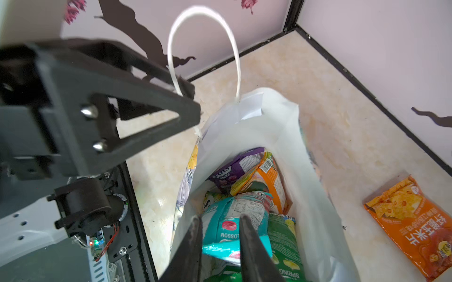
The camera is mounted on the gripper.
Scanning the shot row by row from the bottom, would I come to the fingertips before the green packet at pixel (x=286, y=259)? No.
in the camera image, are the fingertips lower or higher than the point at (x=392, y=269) Higher.
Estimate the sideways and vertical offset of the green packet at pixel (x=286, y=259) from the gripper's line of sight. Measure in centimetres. Right: 8.5 centimeters, down: 13.1 centimeters.
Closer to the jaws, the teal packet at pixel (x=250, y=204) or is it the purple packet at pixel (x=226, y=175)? The teal packet.
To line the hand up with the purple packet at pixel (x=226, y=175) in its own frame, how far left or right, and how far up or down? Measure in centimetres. Right: 1.8 centimeters, down: 12.9 centimeters.
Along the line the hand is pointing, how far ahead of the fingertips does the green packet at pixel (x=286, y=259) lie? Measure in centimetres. Roughly 4.7 centimeters.
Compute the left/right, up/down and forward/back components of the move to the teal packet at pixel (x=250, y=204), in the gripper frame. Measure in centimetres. Right: 4.9 centimeters, down: 11.0 centimeters, forward: 10.8 centimeters.
